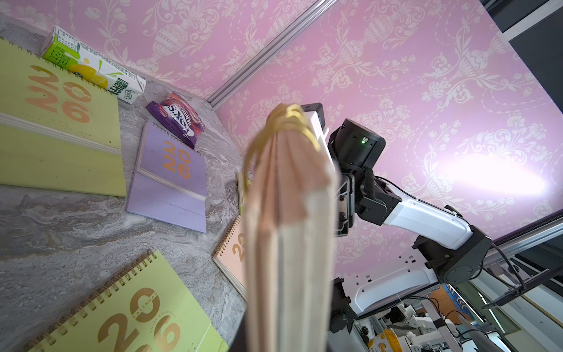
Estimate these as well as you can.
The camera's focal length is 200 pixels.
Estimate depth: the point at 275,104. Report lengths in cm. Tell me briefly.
Measured from the camera, the point at 275,104 is 82.4cm away.
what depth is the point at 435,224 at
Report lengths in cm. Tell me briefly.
Looking through the camera, the point at 435,224 is about 36.0cm away.
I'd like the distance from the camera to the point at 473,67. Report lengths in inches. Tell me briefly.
The distance from the camera to the point at 473,67 is 25.9in.
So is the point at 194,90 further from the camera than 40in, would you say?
No.
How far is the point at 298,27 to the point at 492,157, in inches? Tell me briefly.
Taking depth into account, the point at 298,27 and the point at 492,157 are 31.6in apart.
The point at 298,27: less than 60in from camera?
Yes.
